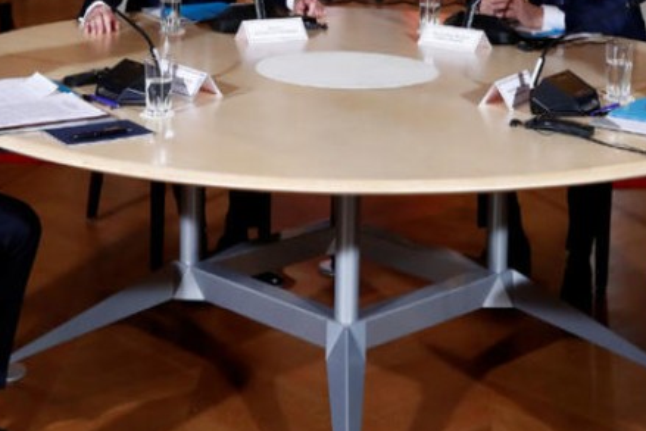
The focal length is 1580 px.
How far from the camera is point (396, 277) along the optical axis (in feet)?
14.1

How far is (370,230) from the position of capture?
389 cm

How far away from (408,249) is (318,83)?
59 centimetres

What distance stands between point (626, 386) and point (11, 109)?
1.50 m

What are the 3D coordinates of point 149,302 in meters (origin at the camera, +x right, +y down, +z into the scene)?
(-0.39, 0.20, 3.59)

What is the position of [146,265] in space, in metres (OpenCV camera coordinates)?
(-0.48, 0.14, 4.35)

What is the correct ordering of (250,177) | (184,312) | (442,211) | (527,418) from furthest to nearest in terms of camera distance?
(442,211)
(184,312)
(527,418)
(250,177)

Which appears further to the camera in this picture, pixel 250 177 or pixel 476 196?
pixel 476 196

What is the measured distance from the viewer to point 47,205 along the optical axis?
16.0 feet

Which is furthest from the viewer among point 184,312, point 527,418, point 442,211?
point 442,211

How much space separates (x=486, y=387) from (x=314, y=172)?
1.09m

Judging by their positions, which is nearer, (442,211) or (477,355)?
(477,355)

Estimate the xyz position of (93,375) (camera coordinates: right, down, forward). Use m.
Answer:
(-0.52, 0.36, 3.60)

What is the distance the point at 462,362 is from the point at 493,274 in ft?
0.86

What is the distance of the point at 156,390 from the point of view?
11.5 feet

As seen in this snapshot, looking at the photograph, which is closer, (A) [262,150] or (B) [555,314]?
(A) [262,150]

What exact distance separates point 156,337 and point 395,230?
3.62 ft

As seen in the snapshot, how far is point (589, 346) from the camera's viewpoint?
3.80 meters

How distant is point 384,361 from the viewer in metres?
3.70

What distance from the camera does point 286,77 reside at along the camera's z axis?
3.41 m

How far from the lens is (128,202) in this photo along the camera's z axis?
4941mm

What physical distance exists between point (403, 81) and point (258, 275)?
0.97 meters

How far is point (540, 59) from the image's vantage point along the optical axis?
10.9ft
